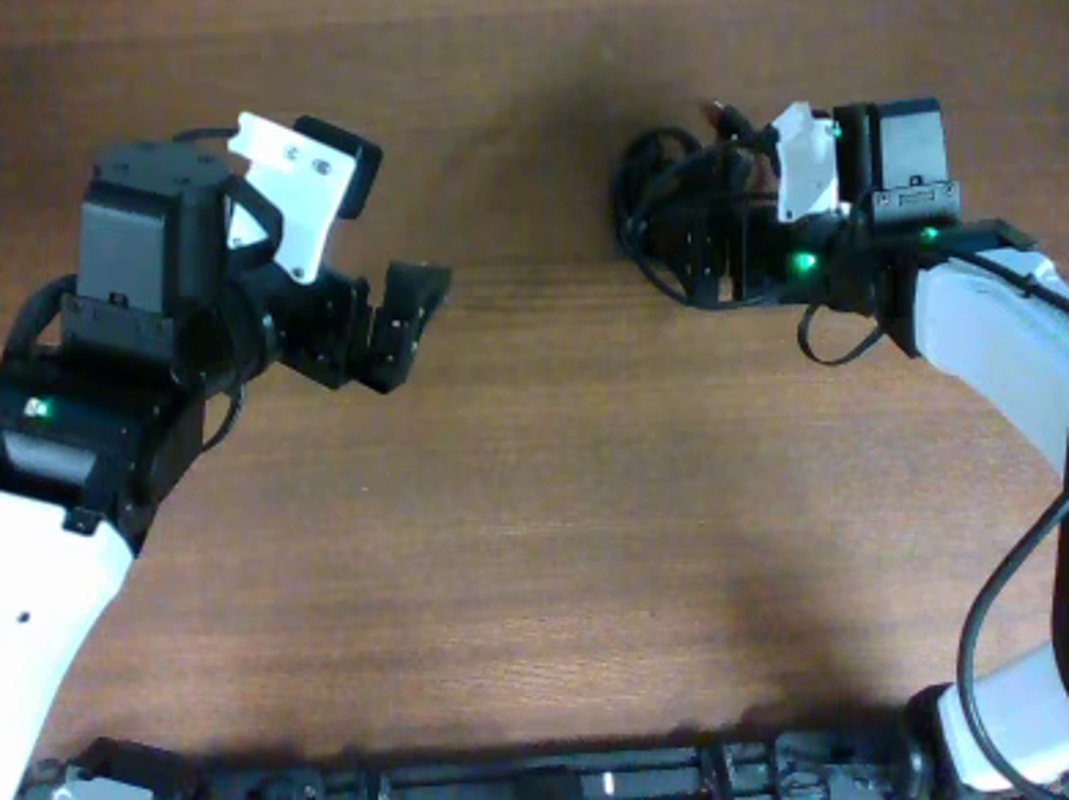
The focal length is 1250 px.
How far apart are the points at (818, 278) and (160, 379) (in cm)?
43.2
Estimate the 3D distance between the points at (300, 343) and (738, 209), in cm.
33.3
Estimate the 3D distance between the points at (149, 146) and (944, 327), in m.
0.395
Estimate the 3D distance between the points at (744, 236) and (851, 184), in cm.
9.2
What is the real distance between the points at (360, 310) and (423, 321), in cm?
6.6
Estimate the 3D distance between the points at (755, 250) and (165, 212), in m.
0.436
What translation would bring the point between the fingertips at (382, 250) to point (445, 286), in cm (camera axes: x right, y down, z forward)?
3.7, 2.1, -3.1
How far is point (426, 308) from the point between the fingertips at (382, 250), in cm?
5.6
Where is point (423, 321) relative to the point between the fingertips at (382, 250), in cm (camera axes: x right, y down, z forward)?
2.6, 4.1, -4.3
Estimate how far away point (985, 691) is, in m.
0.643
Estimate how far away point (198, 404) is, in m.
0.532
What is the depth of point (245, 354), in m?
0.592
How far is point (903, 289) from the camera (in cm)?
66.3
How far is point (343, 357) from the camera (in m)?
0.633
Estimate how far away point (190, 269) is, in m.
0.538
